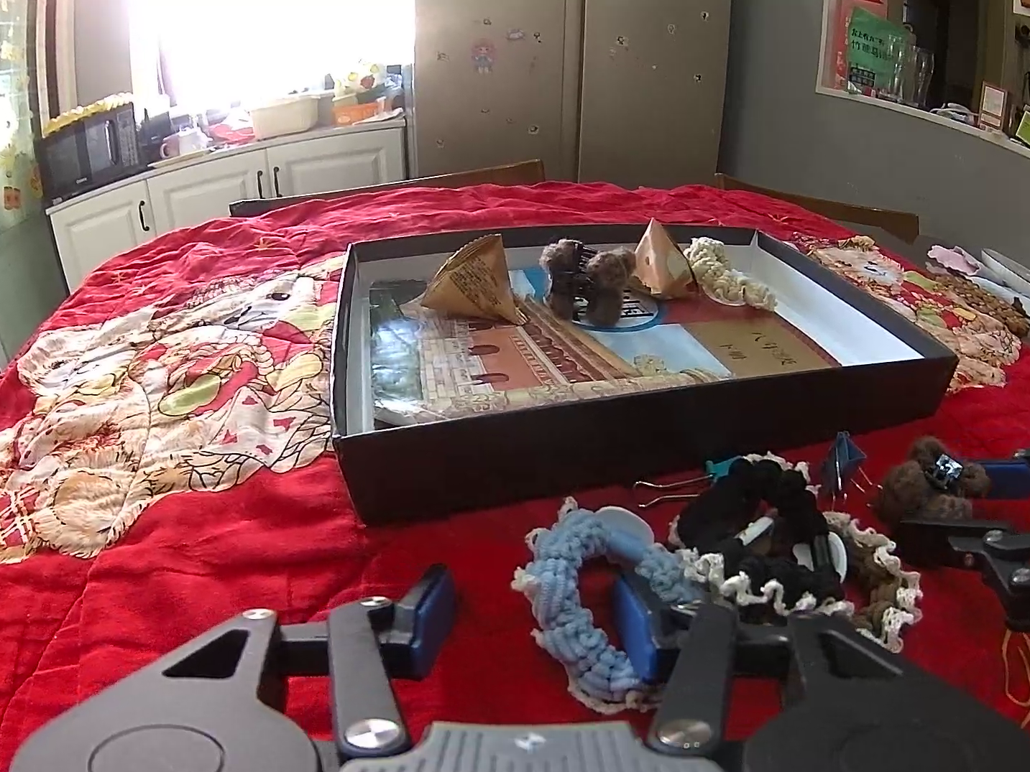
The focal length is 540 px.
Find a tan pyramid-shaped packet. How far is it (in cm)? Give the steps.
Position in the image: (471, 284)
Opposite edges: (420, 304), (509, 278)
Span in the image = sqrt((509 - 420)^2 + (304 - 278)^2) = 93 px
Physical span: about 5.3 cm
Distance = focal length * physical span / span in the image = 540 * 5.3 / 93 = 30.8 cm
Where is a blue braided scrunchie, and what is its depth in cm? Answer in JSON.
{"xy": [599, 670], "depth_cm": 13.3}
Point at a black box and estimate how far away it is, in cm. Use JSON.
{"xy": [428, 469], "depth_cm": 17.5}
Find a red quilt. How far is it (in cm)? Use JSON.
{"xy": [152, 485], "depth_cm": 19.5}
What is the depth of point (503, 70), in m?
1.132
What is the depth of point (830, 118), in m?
1.016
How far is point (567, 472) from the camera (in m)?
0.194
